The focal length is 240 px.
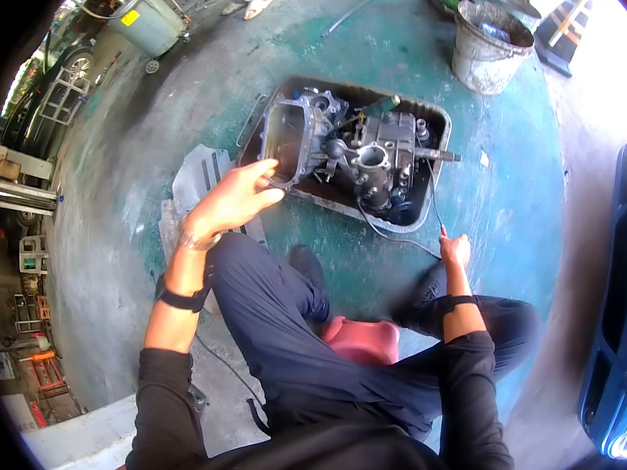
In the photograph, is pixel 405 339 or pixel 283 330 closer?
pixel 283 330

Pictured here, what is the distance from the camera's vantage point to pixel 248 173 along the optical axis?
0.998 feet

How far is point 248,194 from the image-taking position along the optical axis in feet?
1.00

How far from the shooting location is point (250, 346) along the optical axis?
0.39 meters

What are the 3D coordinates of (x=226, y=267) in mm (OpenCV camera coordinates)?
(-148, 54, 388)

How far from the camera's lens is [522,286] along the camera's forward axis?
1.912 ft

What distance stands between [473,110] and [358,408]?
3.243 feet

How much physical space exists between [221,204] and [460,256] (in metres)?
0.47

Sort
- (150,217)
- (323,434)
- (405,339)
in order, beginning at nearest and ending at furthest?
(323,434), (405,339), (150,217)

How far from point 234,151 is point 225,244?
2.199 feet

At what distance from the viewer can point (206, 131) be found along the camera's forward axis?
0.95 meters

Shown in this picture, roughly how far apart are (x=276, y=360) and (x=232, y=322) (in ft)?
0.33

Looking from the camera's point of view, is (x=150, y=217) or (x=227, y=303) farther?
(x=150, y=217)

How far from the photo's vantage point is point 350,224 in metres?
0.77

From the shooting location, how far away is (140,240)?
1016 mm

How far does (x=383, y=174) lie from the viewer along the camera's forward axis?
56.0cm

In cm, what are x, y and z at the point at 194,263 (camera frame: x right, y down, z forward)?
(-15.2, 3.5, 28.1)

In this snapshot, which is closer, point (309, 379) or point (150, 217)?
point (309, 379)

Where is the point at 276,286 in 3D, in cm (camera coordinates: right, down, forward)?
(-7.0, 9.5, 44.1)

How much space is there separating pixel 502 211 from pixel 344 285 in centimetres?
60.0

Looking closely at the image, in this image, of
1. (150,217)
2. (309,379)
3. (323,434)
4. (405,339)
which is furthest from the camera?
(150,217)

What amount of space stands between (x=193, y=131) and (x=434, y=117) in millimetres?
1028

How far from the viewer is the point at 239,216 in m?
0.29
